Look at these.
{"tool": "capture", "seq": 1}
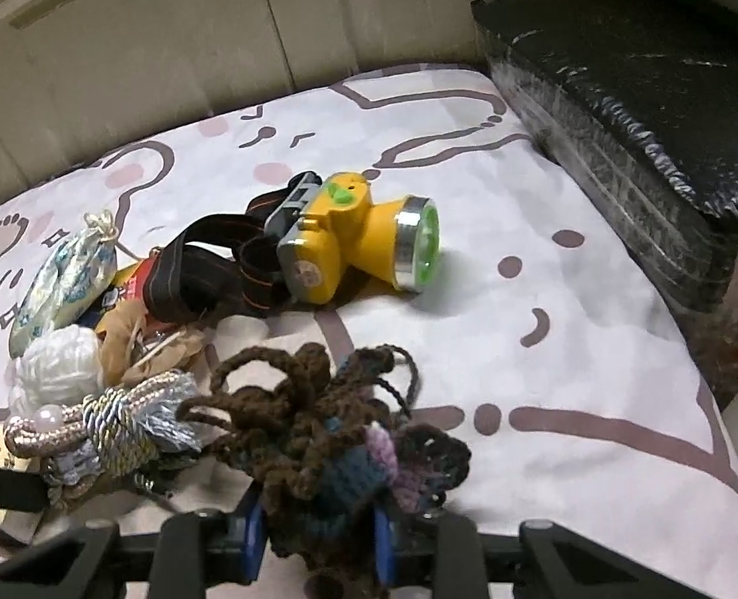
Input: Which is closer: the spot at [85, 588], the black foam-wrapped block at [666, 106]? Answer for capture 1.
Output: The spot at [85, 588]
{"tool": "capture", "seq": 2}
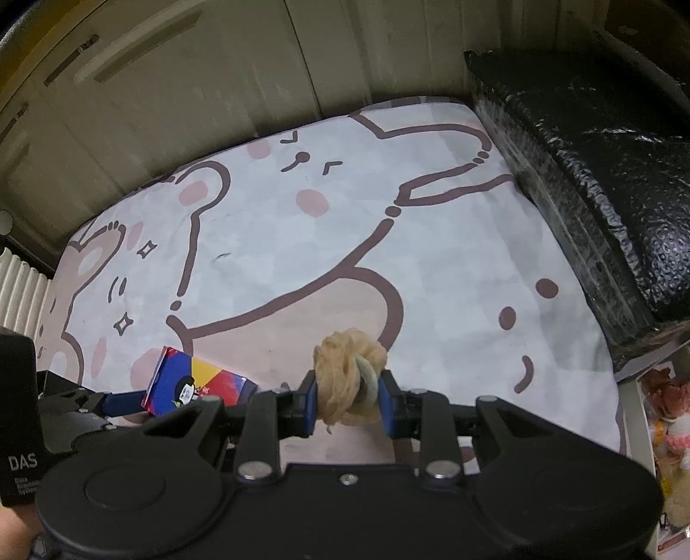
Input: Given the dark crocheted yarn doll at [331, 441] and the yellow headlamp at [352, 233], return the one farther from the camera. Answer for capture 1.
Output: The yellow headlamp
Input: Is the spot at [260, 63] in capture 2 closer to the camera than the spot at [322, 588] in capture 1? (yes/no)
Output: No
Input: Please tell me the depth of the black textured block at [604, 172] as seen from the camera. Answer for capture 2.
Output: 0.181 m
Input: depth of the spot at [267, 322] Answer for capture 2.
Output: 0.261 m
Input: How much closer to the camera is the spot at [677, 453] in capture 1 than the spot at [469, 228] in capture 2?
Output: 0.065 m
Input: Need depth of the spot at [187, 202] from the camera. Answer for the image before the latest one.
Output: 0.400 m
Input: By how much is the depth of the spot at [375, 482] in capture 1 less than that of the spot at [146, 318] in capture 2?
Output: 0.179 m
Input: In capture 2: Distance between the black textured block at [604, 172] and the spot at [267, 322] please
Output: 0.305 m
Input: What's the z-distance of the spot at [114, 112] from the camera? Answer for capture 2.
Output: 0.297 m
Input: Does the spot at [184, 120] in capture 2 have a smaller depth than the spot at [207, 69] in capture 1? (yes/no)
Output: Yes
